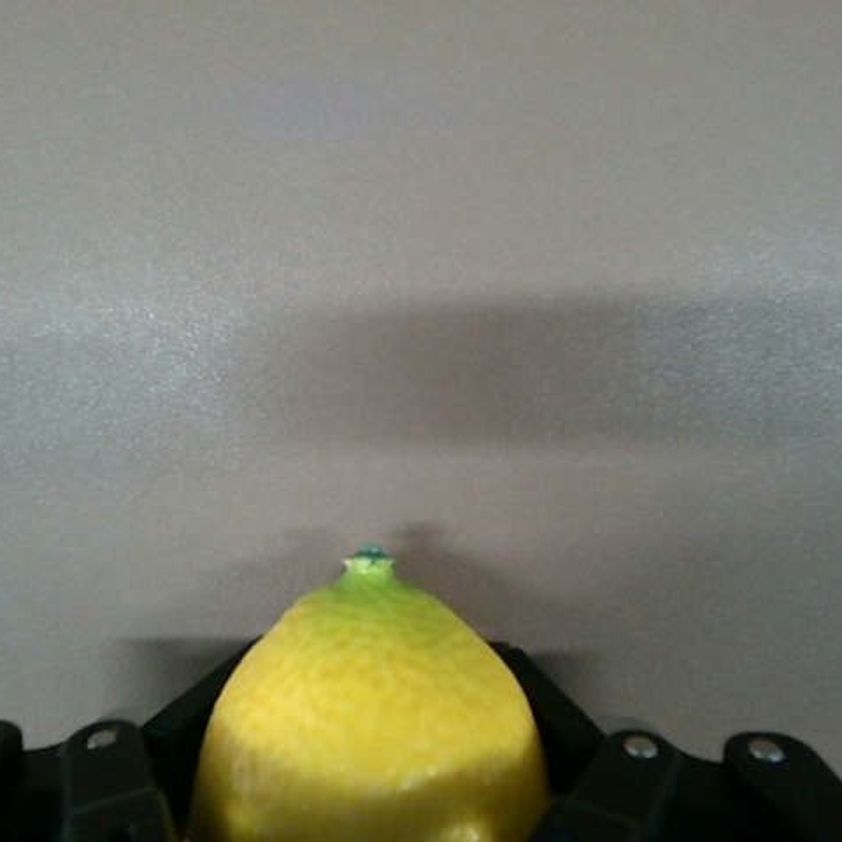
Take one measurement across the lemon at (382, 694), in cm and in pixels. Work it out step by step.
Physical span: about 5.3 cm
Edges: (220, 694), (523, 694)
Span in the image = 523 - 220 = 303 px
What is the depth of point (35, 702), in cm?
14.7
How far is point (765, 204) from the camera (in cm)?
13.9
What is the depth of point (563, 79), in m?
0.137
